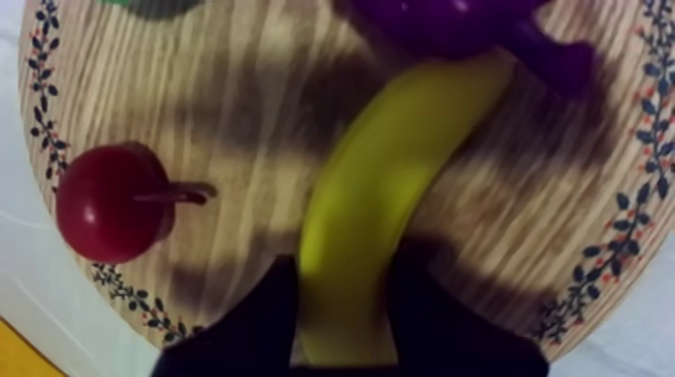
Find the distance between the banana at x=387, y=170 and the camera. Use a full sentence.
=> From the lens, the banana at x=387, y=170 is about 12.5cm away.
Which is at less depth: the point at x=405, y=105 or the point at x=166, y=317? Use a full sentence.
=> Comparing how far the point at x=405, y=105 and the point at x=166, y=317 are from the camera, the nearer is the point at x=405, y=105.
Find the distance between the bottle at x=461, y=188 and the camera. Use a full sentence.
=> This photo doesn't show any bottle.
